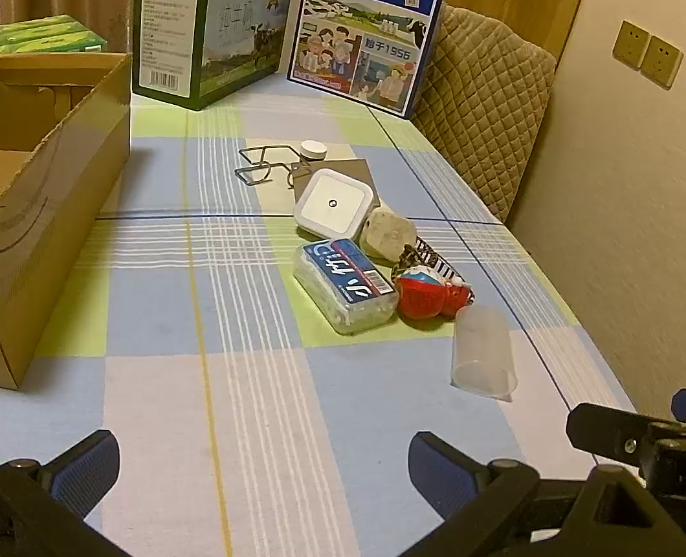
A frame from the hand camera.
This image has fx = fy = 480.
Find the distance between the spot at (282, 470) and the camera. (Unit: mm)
280 mm.
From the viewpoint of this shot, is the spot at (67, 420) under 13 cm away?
No.
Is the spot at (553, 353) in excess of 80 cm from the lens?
No.
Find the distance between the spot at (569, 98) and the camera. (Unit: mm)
990 mm.
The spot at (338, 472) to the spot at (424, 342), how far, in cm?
14.8 cm.
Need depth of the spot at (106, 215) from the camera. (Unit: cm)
42.4 cm.
